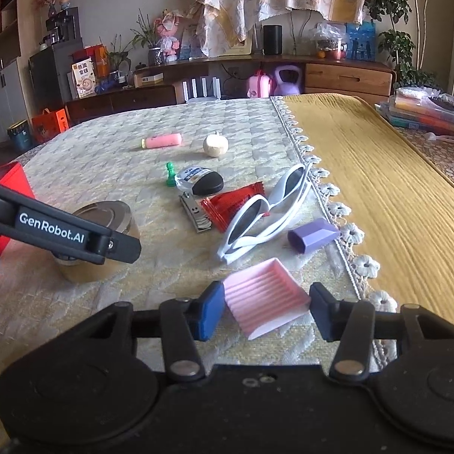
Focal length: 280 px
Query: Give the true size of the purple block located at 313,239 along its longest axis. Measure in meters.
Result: 0.04 m.
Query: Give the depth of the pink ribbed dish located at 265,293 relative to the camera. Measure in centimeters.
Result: 14 cm.
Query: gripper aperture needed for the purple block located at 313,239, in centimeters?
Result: 2 cm.
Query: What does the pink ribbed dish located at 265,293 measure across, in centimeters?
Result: 4 cm.
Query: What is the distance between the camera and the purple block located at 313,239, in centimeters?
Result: 20 cm.
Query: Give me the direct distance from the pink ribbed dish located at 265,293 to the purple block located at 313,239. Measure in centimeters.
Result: 7 cm.
